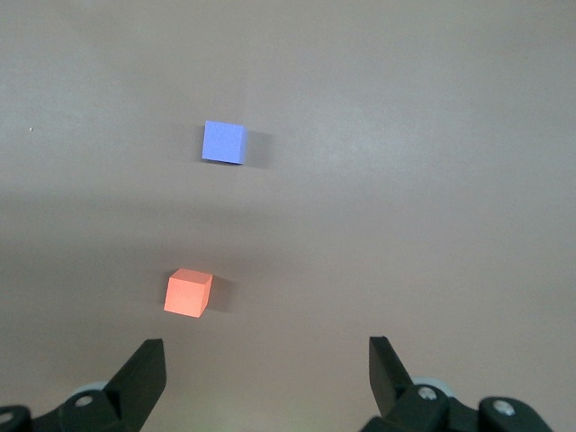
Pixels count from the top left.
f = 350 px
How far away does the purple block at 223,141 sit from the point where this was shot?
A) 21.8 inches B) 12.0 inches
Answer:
A)
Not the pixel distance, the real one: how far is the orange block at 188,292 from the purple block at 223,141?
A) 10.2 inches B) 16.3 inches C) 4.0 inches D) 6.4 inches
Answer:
A)
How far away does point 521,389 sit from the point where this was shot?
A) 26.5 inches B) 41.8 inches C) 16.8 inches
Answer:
A)
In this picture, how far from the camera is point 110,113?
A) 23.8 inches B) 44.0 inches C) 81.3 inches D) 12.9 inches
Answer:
A)
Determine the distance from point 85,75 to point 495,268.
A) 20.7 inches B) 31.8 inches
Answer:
B)
